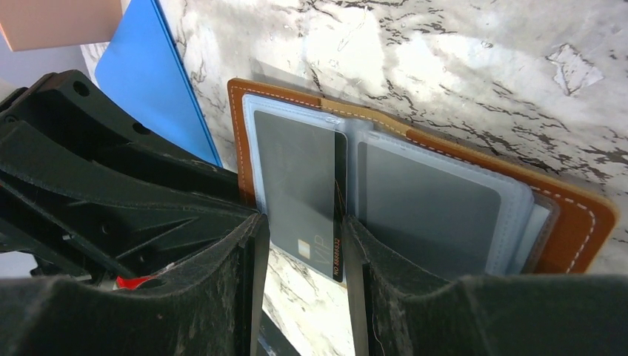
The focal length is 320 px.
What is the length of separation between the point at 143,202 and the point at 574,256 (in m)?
0.168

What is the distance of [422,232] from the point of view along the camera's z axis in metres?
0.119

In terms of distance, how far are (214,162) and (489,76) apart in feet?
0.694

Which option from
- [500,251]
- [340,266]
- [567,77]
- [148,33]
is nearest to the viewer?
[567,77]

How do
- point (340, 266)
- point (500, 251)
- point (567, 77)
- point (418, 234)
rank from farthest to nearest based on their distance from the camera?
point (340, 266) > point (418, 234) > point (500, 251) > point (567, 77)

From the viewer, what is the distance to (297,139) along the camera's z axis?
14.5cm

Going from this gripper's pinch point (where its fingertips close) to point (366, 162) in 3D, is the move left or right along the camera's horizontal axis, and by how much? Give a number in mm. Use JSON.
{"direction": "right", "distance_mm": 25}

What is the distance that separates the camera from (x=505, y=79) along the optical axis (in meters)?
0.087

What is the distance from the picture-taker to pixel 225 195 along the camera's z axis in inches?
7.66

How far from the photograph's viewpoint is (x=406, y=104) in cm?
11.3

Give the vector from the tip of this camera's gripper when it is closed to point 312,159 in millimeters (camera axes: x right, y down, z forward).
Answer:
(4, -28, -6)

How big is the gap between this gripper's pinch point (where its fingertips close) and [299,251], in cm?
3.8

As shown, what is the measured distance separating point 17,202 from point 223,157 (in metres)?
0.124

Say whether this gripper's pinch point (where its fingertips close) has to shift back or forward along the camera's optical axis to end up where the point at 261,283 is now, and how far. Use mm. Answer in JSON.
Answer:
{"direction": "back", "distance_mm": 22}

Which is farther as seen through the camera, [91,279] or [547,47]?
[91,279]

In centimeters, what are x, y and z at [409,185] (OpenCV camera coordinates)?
(3.4, 0.2, 11.5)

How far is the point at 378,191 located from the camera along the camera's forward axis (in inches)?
4.98

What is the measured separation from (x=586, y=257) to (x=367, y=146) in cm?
7.3

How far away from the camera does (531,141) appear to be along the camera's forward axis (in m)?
0.088

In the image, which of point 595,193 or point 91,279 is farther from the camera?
point 91,279

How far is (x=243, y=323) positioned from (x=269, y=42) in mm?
124

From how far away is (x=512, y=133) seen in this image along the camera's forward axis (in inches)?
3.57

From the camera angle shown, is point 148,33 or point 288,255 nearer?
point 288,255

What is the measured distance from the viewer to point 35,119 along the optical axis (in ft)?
0.480

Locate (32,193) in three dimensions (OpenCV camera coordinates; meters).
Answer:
(-0.119, 0.006, 0.133)

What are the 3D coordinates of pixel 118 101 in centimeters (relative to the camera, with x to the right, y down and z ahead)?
(-22.5, -8.9, 36.3)
